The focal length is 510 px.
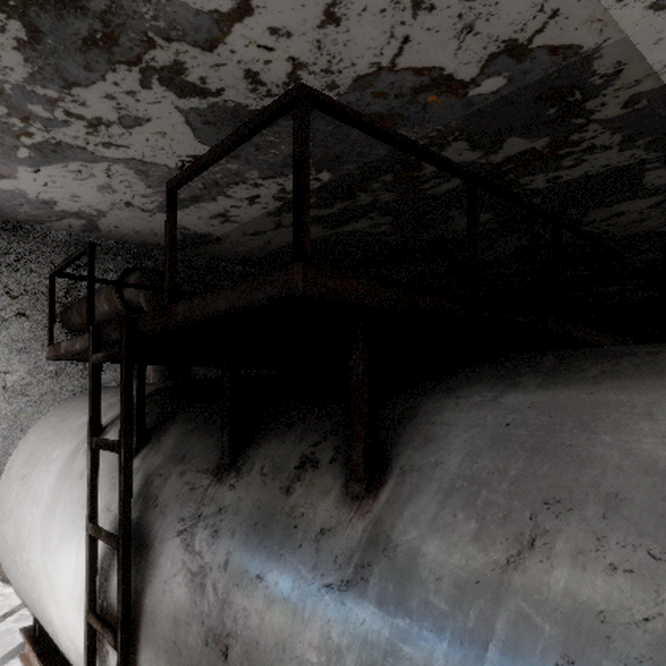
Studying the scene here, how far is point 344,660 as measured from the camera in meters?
1.80

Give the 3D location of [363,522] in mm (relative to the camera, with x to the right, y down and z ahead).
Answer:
(115, 801, 2082)

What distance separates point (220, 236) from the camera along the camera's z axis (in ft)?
34.6

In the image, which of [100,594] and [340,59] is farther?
[340,59]

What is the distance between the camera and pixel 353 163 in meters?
7.65

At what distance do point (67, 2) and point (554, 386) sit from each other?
4.96 meters

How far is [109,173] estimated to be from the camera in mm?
7531

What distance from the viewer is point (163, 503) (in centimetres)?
317

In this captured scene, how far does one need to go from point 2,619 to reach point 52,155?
23.5 ft

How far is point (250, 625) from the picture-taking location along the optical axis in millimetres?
2178

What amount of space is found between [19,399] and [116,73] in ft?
21.1

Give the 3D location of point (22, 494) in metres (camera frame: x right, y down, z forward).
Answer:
(-3.57, 1.86, 5.33)

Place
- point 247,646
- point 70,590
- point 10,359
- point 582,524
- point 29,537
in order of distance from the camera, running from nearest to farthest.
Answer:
point 582,524 → point 247,646 → point 70,590 → point 29,537 → point 10,359

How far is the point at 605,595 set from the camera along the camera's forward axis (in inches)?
56.2

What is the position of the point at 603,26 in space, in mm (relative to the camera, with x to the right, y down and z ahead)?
(2437, -2788, 5219)

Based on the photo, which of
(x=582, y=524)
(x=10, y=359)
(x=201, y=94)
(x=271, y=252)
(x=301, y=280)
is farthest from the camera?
(x=271, y=252)

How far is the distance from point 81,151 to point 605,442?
23.9ft

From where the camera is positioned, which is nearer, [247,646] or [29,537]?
[247,646]

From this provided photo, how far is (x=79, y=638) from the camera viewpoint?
11.8 feet

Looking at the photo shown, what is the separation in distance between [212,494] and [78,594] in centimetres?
182

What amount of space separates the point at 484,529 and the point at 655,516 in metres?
0.49

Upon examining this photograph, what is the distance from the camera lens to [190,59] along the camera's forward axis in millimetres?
5226

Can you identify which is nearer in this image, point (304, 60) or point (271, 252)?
point (304, 60)
